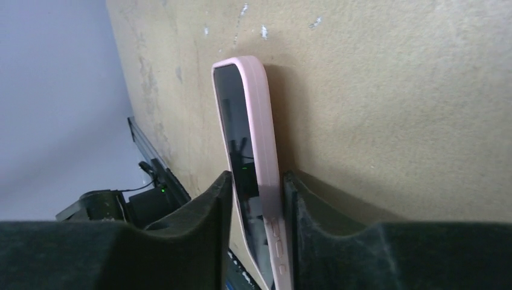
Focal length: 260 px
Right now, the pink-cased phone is 3cm from the gripper tips.
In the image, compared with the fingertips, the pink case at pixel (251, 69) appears higher.
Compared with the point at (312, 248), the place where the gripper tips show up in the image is higher.
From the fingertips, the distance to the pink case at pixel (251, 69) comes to 6cm.
